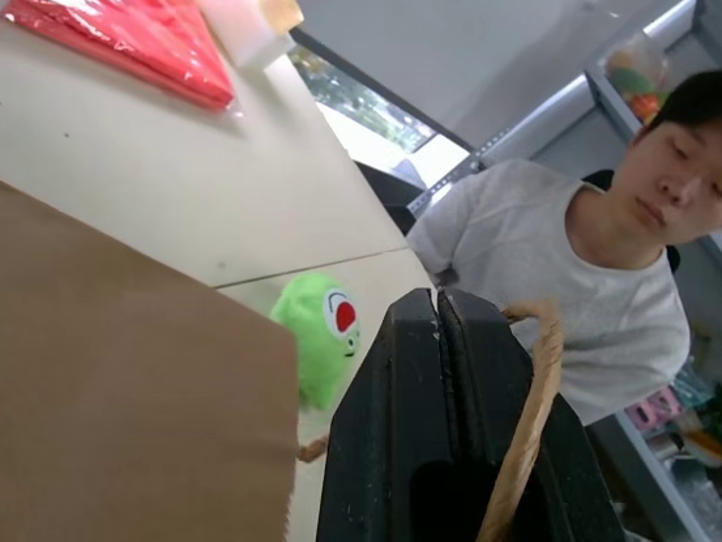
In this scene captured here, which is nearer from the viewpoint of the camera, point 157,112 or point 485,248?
point 157,112

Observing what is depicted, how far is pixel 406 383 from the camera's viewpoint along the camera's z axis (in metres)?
0.07

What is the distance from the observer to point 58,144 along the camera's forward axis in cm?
31.0

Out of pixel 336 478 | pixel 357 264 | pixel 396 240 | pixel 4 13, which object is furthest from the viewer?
pixel 396 240

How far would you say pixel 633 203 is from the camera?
681mm

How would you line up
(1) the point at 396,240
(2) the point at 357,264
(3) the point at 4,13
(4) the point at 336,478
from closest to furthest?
1. (4) the point at 336,478
2. (3) the point at 4,13
3. (2) the point at 357,264
4. (1) the point at 396,240

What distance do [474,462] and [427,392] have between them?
0.41 inches

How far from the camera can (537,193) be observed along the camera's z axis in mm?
801

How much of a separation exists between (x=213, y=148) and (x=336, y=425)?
41.2 cm

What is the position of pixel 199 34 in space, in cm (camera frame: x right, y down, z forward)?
(-15.4, -22.6, 49.6)

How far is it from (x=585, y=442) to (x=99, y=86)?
0.40 meters

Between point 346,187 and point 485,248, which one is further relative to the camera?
point 485,248

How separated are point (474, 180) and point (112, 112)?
61.8 centimetres

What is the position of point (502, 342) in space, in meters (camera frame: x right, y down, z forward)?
(0.020, 0.010, 0.072)

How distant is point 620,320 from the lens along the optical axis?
748 mm

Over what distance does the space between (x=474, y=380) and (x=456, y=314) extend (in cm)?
1.5

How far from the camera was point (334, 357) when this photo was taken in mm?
346

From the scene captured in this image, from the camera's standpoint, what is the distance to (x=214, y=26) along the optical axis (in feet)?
1.85

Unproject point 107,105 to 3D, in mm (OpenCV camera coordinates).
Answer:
(-177, -117, 366)

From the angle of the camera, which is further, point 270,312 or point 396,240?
point 396,240

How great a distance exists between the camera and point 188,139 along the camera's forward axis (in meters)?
0.42

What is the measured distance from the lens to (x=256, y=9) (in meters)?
0.55

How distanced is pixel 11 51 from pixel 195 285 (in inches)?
8.67
